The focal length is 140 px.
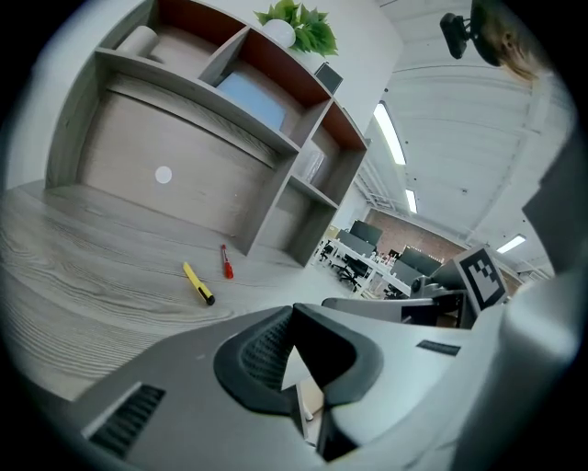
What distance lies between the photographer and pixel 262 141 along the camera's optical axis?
1.231ft

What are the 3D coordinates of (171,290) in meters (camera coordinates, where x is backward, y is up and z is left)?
(-0.160, -0.088, 0.182)

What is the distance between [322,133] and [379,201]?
482.4 cm

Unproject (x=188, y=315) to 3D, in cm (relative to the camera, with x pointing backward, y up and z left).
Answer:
(-14.6, -11.3, 14.1)

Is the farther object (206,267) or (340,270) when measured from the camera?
(340,270)

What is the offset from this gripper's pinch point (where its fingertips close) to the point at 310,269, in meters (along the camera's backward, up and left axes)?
(-0.451, -0.104, -0.065)

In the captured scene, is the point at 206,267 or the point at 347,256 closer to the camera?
the point at 206,267

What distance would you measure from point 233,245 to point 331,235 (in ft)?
8.579

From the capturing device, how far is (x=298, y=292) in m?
0.349

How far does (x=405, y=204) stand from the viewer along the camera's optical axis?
361.6 centimetres

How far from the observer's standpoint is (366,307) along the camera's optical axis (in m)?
0.103

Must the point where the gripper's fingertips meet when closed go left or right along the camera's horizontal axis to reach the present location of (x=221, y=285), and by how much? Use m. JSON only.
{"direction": "left", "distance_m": 0.141}

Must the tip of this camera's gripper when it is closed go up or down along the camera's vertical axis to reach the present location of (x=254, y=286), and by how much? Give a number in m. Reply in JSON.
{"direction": "down", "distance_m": 0.066}

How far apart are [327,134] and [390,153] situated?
9.226ft

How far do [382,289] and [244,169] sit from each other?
277.6 centimetres

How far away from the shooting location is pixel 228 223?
0.452 metres

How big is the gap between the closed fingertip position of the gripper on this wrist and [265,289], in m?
0.211

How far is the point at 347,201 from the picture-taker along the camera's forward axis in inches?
169.74

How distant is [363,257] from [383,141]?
2221 mm

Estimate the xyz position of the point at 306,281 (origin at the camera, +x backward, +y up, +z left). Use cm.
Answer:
(-44.0, -16.1, -4.6)

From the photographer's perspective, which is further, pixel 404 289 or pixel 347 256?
pixel 347 256

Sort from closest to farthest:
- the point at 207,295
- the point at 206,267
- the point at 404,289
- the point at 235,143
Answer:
the point at 207,295, the point at 206,267, the point at 235,143, the point at 404,289

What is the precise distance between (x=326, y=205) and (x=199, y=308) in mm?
524

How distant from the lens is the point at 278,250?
0.589 metres

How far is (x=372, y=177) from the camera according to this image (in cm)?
334.3

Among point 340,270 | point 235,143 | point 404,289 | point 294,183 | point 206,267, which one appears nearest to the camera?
point 206,267

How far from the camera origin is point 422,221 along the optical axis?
3.545 metres
